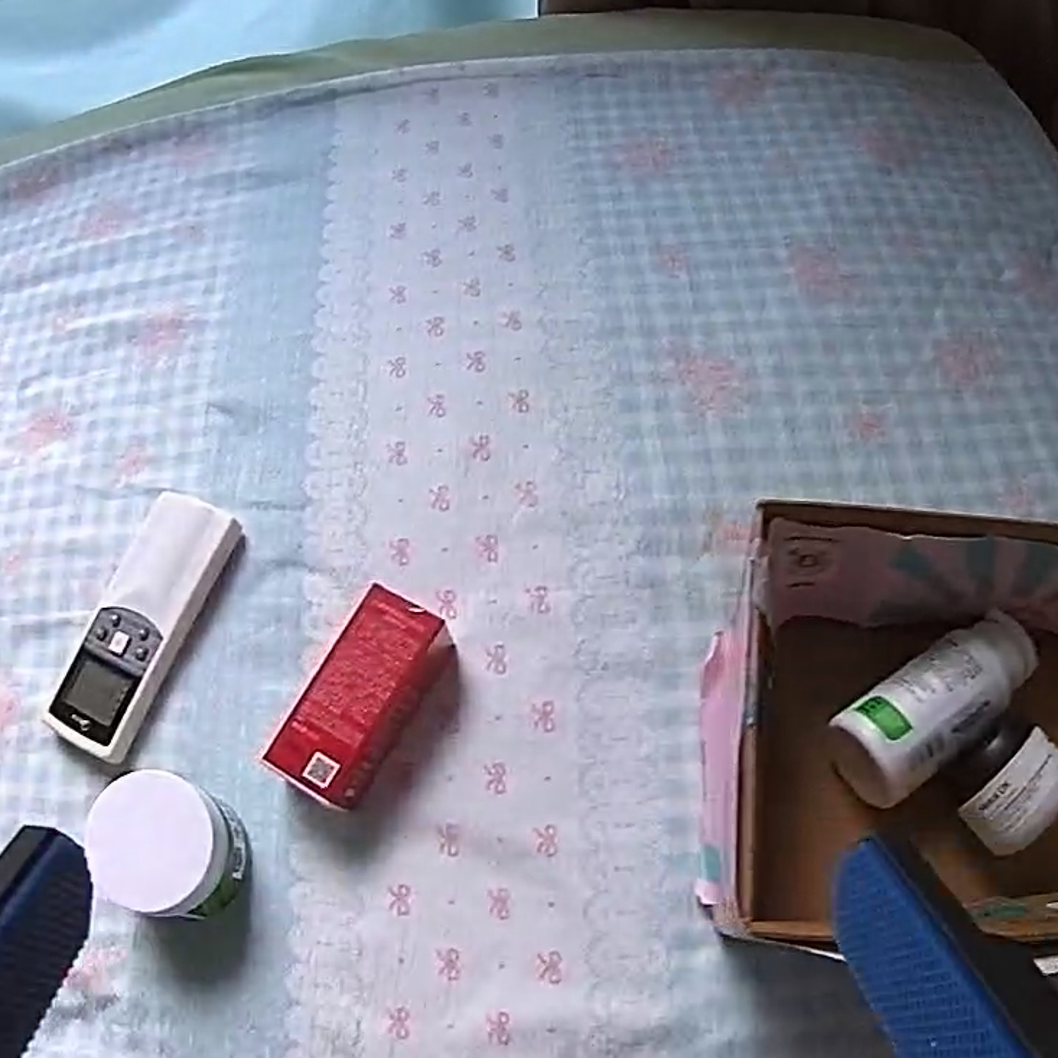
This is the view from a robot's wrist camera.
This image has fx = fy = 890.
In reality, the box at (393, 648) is 49 millimeters wide.
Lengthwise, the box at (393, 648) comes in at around 103 millimeters.
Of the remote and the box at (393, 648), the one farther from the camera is the remote.
